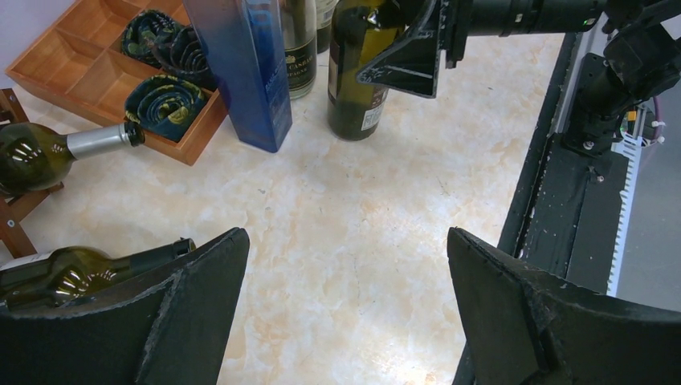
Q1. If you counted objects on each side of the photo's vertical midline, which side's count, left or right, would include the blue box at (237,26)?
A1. Left.

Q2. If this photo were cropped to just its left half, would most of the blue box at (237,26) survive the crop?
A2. Yes.

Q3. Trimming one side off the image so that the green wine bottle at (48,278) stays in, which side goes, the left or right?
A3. Right.

